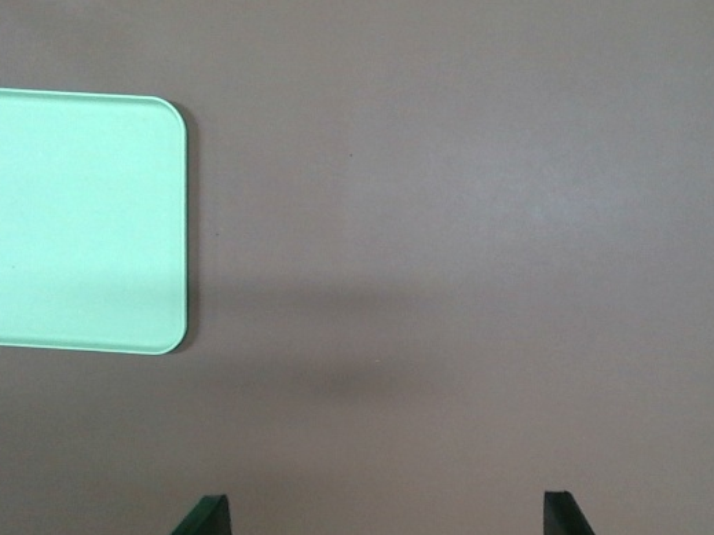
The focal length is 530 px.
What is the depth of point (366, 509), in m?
0.59
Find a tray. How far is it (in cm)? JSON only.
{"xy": [81, 171], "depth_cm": 54.8}
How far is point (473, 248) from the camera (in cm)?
55.1
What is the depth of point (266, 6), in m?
0.53
